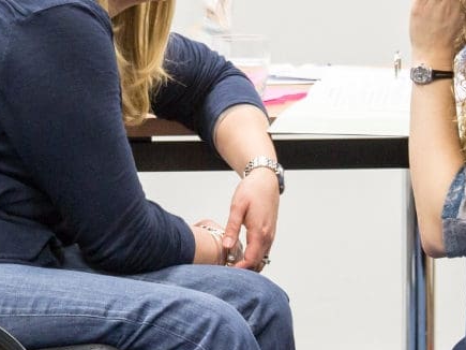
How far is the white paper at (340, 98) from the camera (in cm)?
461.3
